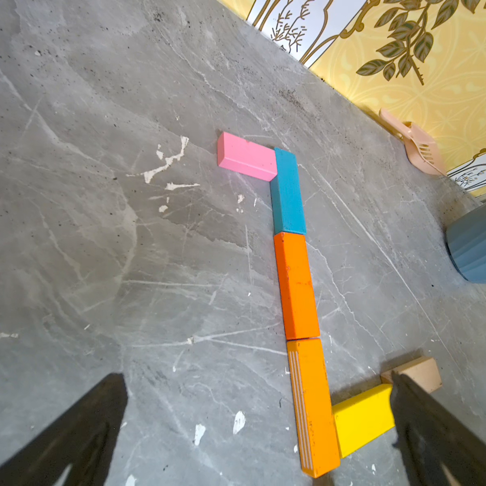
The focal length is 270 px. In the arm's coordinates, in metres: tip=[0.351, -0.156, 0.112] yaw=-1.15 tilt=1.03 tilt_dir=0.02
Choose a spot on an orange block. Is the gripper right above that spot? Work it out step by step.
Orange block: at (316, 431)
Where the gripper would land: (165, 381)
Error right in the image ~ 0.116 m
Error up in the image ~ -0.034 m
Image right, in the arm's axes = (cos(yaw), sin(yaw)) = (cos(-1.15), sin(-1.15)) = (0.408, -0.913)
Image up, in the arm's axes = (-sin(yaw), cos(yaw)) = (0.913, 0.408)
Move = error right * image right + error up * image up = 0.116 * (0.408, -0.913) + (-0.034) * (0.913, 0.408) = (0.016, -0.120) m
New position = tip + move = (0.351, -0.156) + (0.016, -0.120) = (0.367, -0.276) m
Distance to move = sqrt(0.016**2 + (-0.120)**2) = 0.121 m
Lined up (within 0.02 m)? 0.121 >= 0.02, so no
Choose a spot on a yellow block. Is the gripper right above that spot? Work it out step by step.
Yellow block: at (362, 414)
Where the gripper would land: (165, 381)
Error right in the image ~ 0.169 m
Error up in the image ~ -0.026 m
Image right, in the arm's axes = (cos(yaw), sin(yaw)) = (cos(-1.15), sin(-1.15)) = (0.408, -0.913)
Image up, in the arm's axes = (-sin(yaw), cos(yaw)) = (0.913, 0.408)
Move = error right * image right + error up * image up = 0.169 * (0.408, -0.913) + (-0.026) * (0.913, 0.408) = (0.045, -0.165) m
New position = tip + move = (0.351, -0.156) + (0.045, -0.165) = (0.396, -0.321) m
Distance to move = sqrt(0.045**2 + (-0.165)**2) = 0.171 m
Lined up (within 0.02 m)? 0.171 >= 0.02, so no
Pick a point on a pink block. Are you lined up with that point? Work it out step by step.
Pink block: at (244, 156)
Where the gripper would land: (165, 381)
Error right in the image ~ 0.045 m
Error up in the image ~ 0.178 m
Image right, in the arm's axes = (cos(yaw), sin(yaw)) = (cos(-1.15), sin(-1.15)) = (0.408, -0.913)
Image up, in the arm's axes = (-sin(yaw), cos(yaw)) = (0.913, 0.408)
Move = error right * image right + error up * image up = 0.045 * (0.408, -0.913) + 0.178 * (0.913, 0.408) = (0.181, 0.032) m
New position = tip + move = (0.351, -0.156) + (0.181, 0.032) = (0.532, -0.124) m
Distance to move = sqrt(0.181**2 + 0.032**2) = 0.184 m
Lined up (within 0.02 m)? 0.184 >= 0.02, so no
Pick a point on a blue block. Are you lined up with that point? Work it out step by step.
Blue block: at (284, 186)
Where the gripper would land: (165, 381)
Error right in the image ~ 0.093 m
Error up in the image ~ 0.164 m
Image right, in the arm's axes = (cos(yaw), sin(yaw)) = (cos(-1.15), sin(-1.15)) = (0.408, -0.913)
Image up, in the arm's axes = (-sin(yaw), cos(yaw)) = (0.913, 0.408)
Move = error right * image right + error up * image up = 0.093 * (0.408, -0.913) + 0.164 * (0.913, 0.408) = (0.188, -0.018) m
New position = tip + move = (0.351, -0.156) + (0.188, -0.018) = (0.539, -0.174) m
Distance to move = sqrt(0.188**2 + (-0.018)**2) = 0.189 m
Lined up (within 0.02 m)? 0.189 >= 0.02, so no
